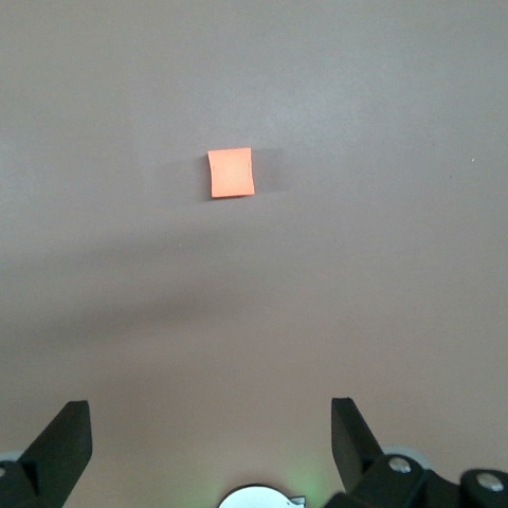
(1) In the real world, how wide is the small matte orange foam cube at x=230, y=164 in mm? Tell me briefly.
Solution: Roughly 60 millimeters.
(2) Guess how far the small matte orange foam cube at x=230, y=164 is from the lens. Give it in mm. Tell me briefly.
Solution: 596 millimeters, roughly.
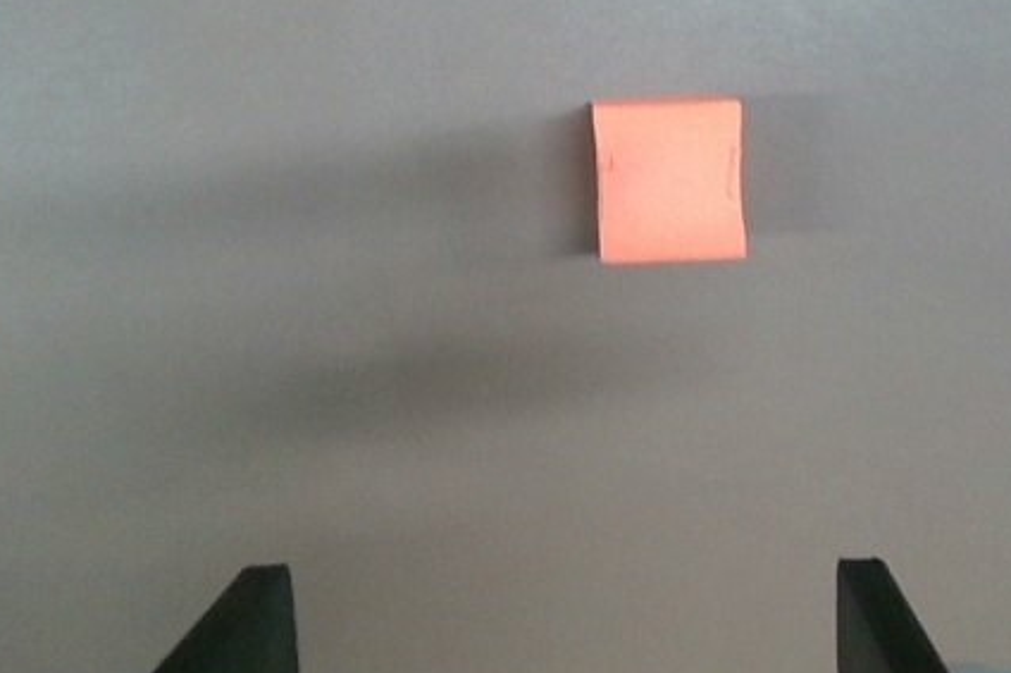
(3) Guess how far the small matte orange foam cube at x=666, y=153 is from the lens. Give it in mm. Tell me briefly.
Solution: 382 millimeters, roughly.
